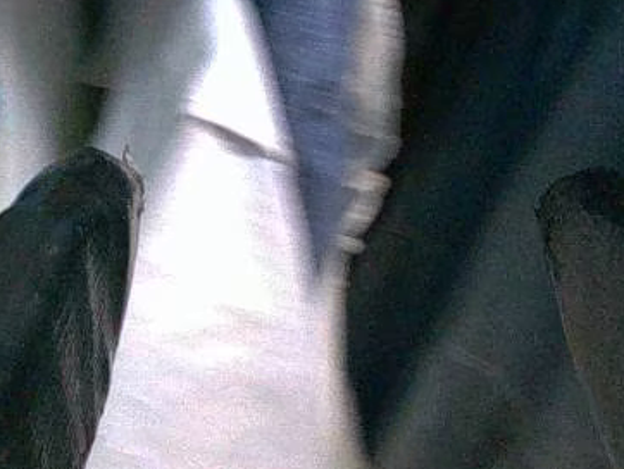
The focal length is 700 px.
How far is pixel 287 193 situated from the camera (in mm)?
171

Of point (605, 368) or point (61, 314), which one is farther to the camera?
point (605, 368)

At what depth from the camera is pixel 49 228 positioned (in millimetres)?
71

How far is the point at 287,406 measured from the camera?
0.190m

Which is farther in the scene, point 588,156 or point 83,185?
point 588,156

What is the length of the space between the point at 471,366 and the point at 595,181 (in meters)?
0.341

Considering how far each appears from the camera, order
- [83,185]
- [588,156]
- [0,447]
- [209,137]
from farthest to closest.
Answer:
1. [588,156]
2. [209,137]
3. [83,185]
4. [0,447]

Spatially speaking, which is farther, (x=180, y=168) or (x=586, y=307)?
(x=180, y=168)

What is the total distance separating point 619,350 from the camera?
84mm

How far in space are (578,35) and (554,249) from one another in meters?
0.284

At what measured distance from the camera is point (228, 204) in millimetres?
165

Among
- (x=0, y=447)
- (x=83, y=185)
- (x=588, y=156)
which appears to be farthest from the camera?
(x=588, y=156)

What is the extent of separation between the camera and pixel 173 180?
0.540 ft

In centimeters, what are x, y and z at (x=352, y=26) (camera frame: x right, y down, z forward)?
(1.1, -5.5, 18.3)

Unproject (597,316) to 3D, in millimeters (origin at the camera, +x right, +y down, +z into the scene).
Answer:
(35, 10, 89)

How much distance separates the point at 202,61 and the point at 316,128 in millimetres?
33

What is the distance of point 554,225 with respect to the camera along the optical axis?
0.333 ft

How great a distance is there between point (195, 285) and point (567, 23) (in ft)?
0.891

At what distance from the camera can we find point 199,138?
161mm

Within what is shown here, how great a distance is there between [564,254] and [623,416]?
0.023m

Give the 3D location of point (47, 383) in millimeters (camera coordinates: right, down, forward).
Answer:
(-24, 14, 66)

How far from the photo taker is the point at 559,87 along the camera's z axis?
361mm

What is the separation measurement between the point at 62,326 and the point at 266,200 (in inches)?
4.06
